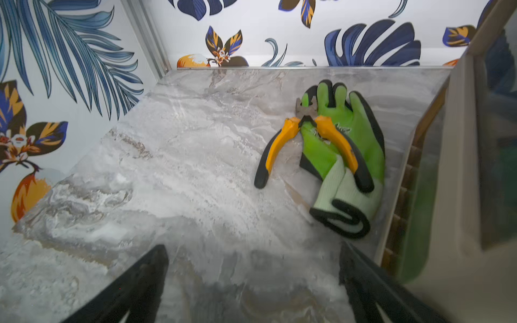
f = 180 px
distance from fingertips to the green work glove (inches): 3.5
